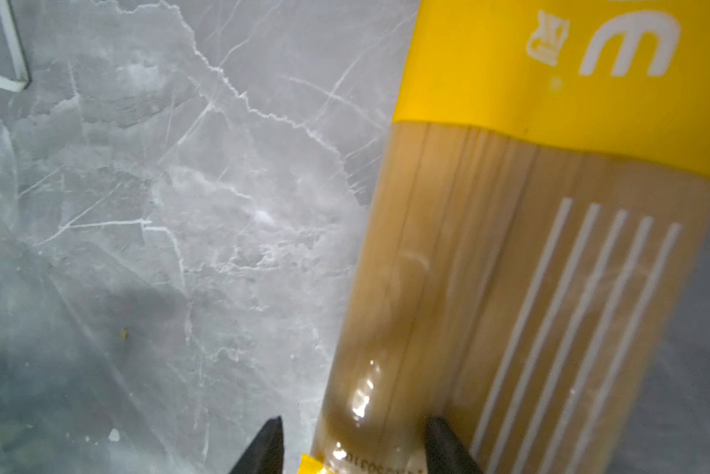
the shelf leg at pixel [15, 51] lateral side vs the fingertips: left
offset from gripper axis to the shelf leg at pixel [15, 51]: left 0.231m, then up 0.115m
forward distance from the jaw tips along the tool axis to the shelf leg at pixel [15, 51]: 0.189m
